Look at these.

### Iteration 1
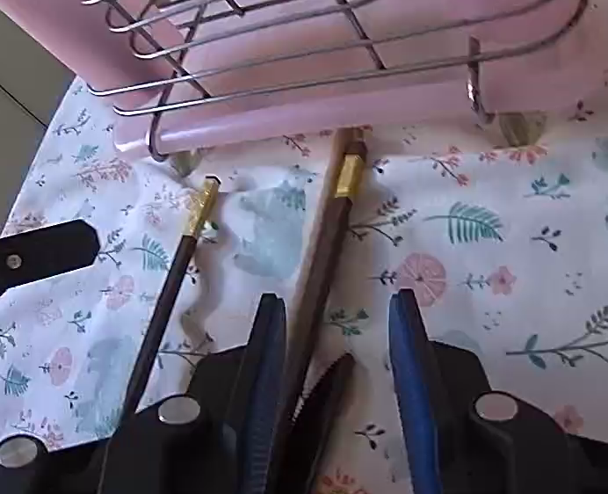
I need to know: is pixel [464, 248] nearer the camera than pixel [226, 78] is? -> Yep
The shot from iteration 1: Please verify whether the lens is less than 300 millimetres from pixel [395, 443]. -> Yep

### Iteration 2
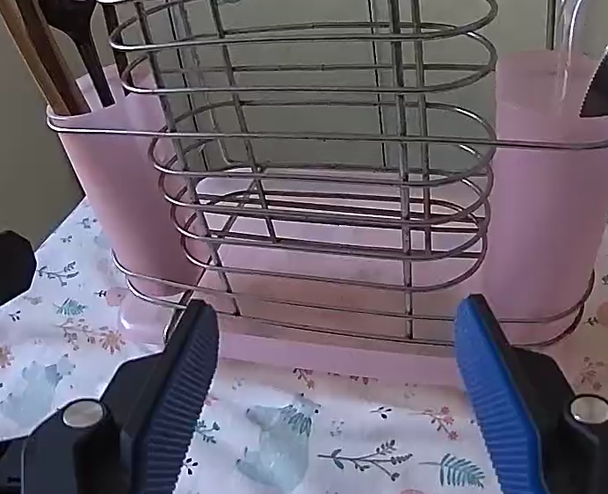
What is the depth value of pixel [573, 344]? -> 249 millimetres.
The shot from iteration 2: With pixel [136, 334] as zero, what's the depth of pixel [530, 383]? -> My estimate is -224 millimetres.
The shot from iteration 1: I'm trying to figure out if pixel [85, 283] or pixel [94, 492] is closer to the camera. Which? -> Should be pixel [94, 492].
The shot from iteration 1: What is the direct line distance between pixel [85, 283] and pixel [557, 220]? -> Roughly 257 millimetres in a straight line.
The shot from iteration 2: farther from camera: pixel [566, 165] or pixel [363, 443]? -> Pixel [363, 443] is more distant.
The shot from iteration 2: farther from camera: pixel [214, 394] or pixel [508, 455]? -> The farther one is pixel [214, 394].
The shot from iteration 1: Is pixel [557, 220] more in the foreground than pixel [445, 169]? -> Yep
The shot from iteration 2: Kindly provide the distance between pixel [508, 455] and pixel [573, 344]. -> ~194 millimetres
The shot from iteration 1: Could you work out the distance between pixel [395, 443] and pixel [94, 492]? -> Around 127 millimetres.
